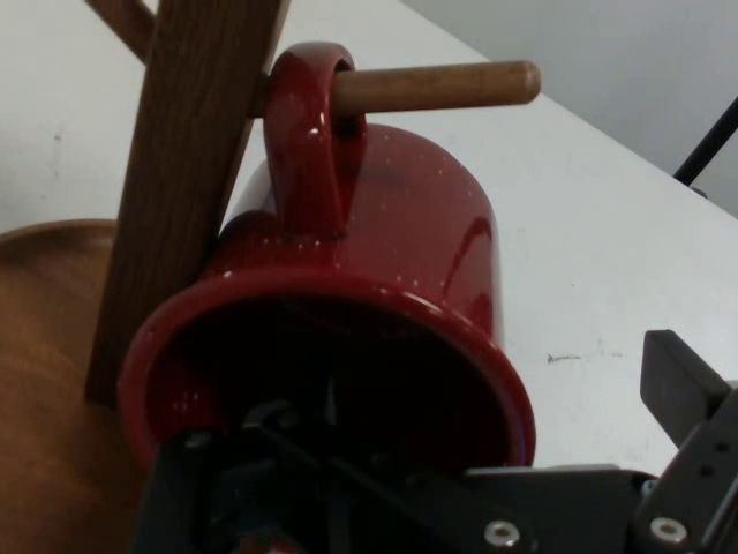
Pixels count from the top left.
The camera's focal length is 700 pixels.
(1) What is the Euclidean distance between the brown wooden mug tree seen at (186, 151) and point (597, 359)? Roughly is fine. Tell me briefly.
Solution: Best guess: 273 millimeters.
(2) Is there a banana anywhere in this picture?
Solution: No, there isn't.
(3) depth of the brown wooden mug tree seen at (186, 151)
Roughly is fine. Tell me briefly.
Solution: Around 160 millimeters.
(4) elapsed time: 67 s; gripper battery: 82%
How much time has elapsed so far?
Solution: The elapsed time is 67 seconds.
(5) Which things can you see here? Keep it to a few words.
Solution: Red mug, wooden stand, white table, black gripper
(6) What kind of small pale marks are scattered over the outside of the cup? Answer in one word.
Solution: Speckles
